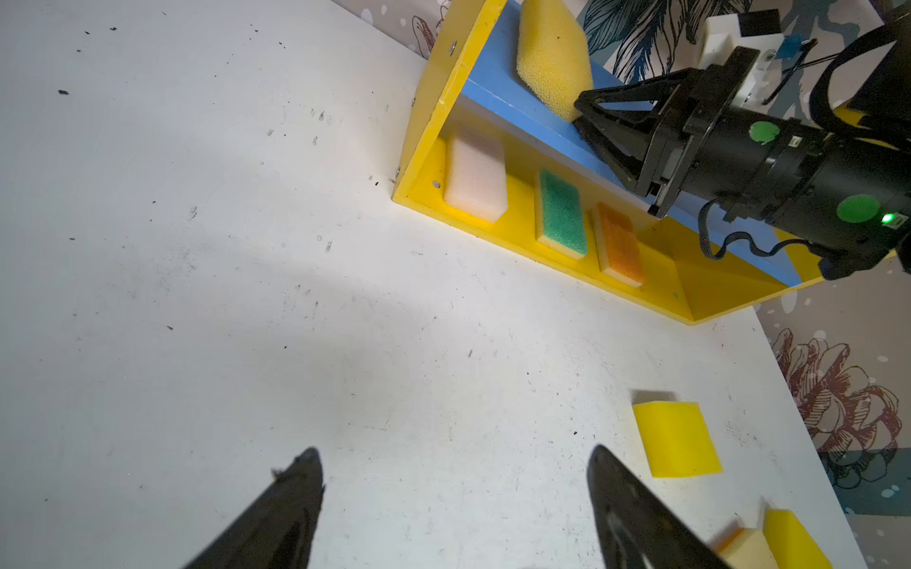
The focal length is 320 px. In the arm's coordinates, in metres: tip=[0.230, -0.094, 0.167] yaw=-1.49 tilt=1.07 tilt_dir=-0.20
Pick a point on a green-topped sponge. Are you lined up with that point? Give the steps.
Green-topped sponge: pixel (558, 206)
Going straight down, the gripper lands at: (339, 475)
Offset right in the image ≈ 0.225 m
Offset up in the image ≈ 0.290 m
Image right, in the arm's axes = (cos(yaw), sin(yaw)) = (cos(-1.49), sin(-1.49)) = (0.081, -0.997)
Image up, in the arm's axes = (-sin(yaw), cos(yaw)) = (0.997, 0.081)
Move = offset right × image right + offset up × image up = 0.225 × (0.081, -0.997) + 0.290 × (0.997, 0.081) = (0.307, -0.201) m
New position = tip + move = (0.230, -0.094) + (0.307, -0.201) = (0.537, -0.295) m
Distance to move = √(0.307² + (-0.201)²) = 0.367 m
Lined up (within 0.02 m)? 0.367 ≥ 0.02, so no
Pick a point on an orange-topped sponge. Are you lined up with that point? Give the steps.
Orange-topped sponge: pixel (615, 238)
Going straight down, the gripper lands at: (339, 475)
Offset right in the image ≈ 0.329 m
Offset up in the image ≈ 0.276 m
Image right, in the arm's axes = (cos(yaw), sin(yaw)) = (cos(-1.49), sin(-1.49)) = (0.081, -0.997)
Image up, in the arm's axes = (-sin(yaw), cos(yaw)) = (0.997, 0.081)
Move = offset right × image right + offset up × image up = 0.329 × (0.081, -0.997) + 0.276 × (0.997, 0.081) = (0.302, -0.306) m
New position = tip + move = (0.230, -0.094) + (0.302, -0.306) = (0.532, -0.400) m
Distance to move = √(0.302² + (-0.306)²) = 0.430 m
Lined up (within 0.02 m)? 0.430 ≥ 0.02, so no
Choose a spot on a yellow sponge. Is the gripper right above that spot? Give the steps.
Yellow sponge: pixel (552, 56)
Going straight down, the gripper lands at: (339, 475)
Offset right in the image ≈ 0.086 m
Offset up in the image ≈ 0.270 m
Image right, in the arm's axes = (cos(yaw), sin(yaw)) = (cos(-1.49), sin(-1.49)) = (0.081, -0.997)
Image up, in the arm's axes = (-sin(yaw), cos(yaw)) = (0.997, 0.081)
Move = offset right × image right + offset up × image up = 0.086 × (0.081, -0.997) + 0.270 × (0.997, 0.081) = (0.276, -0.064) m
New position = tip + move = (0.230, -0.094) + (0.276, -0.064) = (0.506, -0.158) m
Distance to move = √(0.276² + (-0.064)²) = 0.283 m
Lined up (within 0.02 m)? 0.283 ≥ 0.02, so no
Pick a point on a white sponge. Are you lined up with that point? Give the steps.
White sponge: pixel (476, 169)
Going straight down, the gripper lands at: (339, 475)
Offset right in the image ≈ 0.095 m
Offset up in the image ≈ 0.284 m
Image right, in the arm's axes = (cos(yaw), sin(yaw)) = (cos(-1.49), sin(-1.49)) = (0.081, -0.997)
Image up, in the arm's axes = (-sin(yaw), cos(yaw)) = (0.997, 0.081)
Move = offset right × image right + offset up × image up = 0.095 × (0.081, -0.997) + 0.284 × (0.997, 0.081) = (0.291, -0.072) m
New position = tip + move = (0.230, -0.094) + (0.291, -0.072) = (0.521, -0.166) m
Distance to move = √(0.291² + (-0.072)²) = 0.300 m
Lined up (within 0.02 m)? 0.300 ≥ 0.02, so no
